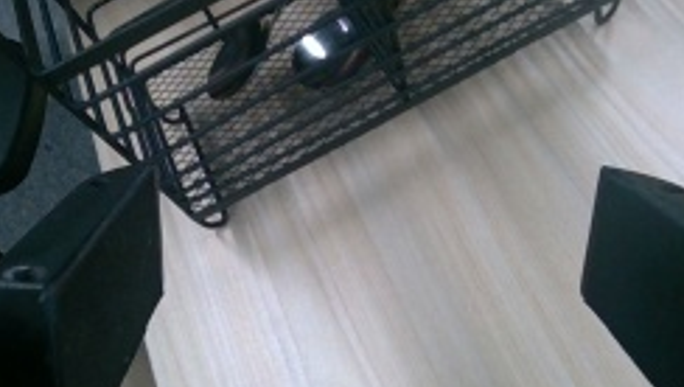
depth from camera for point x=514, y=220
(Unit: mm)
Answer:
246 millimeters
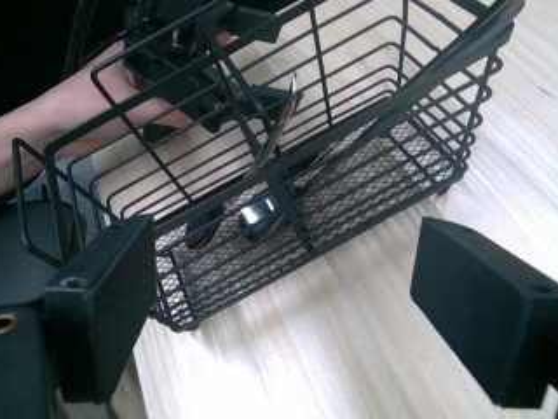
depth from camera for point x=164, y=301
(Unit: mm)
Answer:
243 millimeters
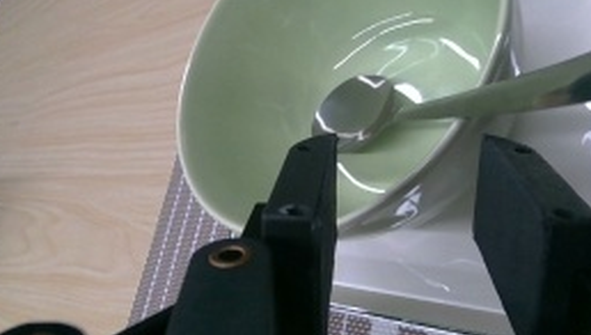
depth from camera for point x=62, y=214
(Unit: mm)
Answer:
372 millimeters
